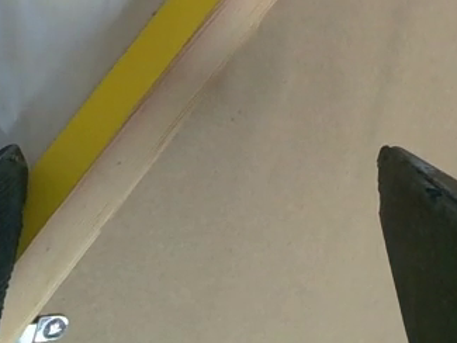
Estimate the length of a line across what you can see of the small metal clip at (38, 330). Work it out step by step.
Real size ≈ 1.4 cm
Endpoints: (18, 338), (67, 321)
Size in the image = sqrt((67 - 18)^2 + (338 - 321)^2) = 52 px
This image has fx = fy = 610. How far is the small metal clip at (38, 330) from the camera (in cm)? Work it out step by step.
Depth = focal length * real size / size in the image = 610 * 1.4 / 52 = 16.4 cm
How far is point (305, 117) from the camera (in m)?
0.207
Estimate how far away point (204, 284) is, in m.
0.201
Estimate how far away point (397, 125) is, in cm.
24.1
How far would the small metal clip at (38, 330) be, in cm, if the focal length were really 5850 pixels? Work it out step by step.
Depth = focal length * real size / size in the image = 5850 * 1.4 / 52 = 157.5 cm
